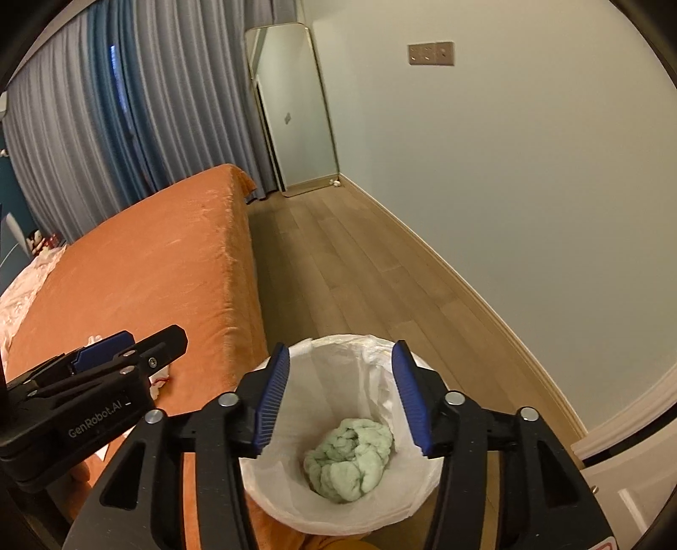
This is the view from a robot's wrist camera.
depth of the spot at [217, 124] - 1.5m
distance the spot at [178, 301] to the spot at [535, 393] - 1.1m
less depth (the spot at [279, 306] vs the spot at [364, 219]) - the spot at [279, 306]
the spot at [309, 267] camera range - 1.3m
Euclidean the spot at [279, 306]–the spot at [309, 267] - 0.3m
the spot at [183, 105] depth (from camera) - 1.3m
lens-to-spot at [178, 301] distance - 0.5m
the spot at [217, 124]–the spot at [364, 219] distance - 1.3m
